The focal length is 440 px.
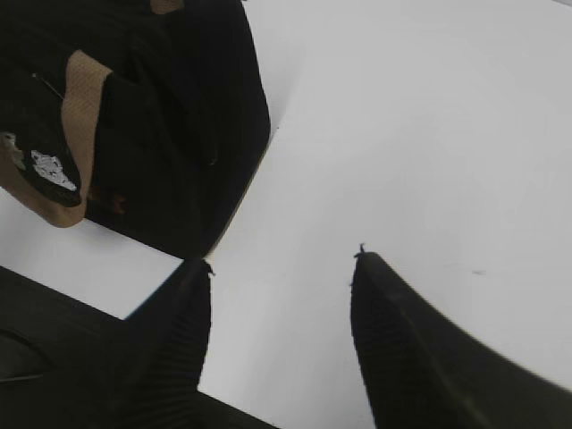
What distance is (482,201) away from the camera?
450mm

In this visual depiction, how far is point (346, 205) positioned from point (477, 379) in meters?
0.380

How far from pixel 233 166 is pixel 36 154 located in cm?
16.3

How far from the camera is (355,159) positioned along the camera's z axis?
46.6 cm

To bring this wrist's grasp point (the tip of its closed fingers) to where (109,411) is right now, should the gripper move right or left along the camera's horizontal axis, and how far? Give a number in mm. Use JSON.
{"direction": "left", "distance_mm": 22}

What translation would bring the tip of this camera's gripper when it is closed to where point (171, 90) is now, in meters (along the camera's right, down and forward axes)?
(-0.080, -0.100, 0.184)

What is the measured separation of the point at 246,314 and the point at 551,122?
1.288ft

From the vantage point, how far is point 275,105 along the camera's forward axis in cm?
49.3

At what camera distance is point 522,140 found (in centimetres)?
48.1

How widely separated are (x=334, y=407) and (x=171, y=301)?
326 millimetres

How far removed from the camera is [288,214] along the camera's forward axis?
1.441 feet

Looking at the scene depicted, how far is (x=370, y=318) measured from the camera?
103 millimetres

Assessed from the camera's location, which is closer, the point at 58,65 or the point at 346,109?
the point at 58,65

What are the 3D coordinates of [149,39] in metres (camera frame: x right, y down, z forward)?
(-0.088, -0.100, 0.280)

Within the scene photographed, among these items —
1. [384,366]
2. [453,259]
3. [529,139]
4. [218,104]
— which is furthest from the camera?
[529,139]

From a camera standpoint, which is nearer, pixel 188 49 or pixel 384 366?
pixel 384 366

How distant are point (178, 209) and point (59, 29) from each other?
15.4 cm

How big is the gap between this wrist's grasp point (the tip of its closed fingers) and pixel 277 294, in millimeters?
293

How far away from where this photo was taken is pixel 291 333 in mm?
393

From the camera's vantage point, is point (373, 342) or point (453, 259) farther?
point (453, 259)

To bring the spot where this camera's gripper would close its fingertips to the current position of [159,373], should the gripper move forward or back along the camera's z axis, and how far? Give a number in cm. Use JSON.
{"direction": "back", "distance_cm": 4.9}

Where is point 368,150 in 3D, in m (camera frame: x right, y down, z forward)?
(0.087, -0.051, 0.471)

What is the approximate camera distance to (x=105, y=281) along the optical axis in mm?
408

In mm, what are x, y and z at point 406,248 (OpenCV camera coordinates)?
(115, 49, 428)

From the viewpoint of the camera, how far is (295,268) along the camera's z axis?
1.368 ft

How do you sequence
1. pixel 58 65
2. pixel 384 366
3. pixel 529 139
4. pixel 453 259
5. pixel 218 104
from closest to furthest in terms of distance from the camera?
pixel 384 366 → pixel 58 65 → pixel 218 104 → pixel 453 259 → pixel 529 139

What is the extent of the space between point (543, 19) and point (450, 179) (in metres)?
0.275
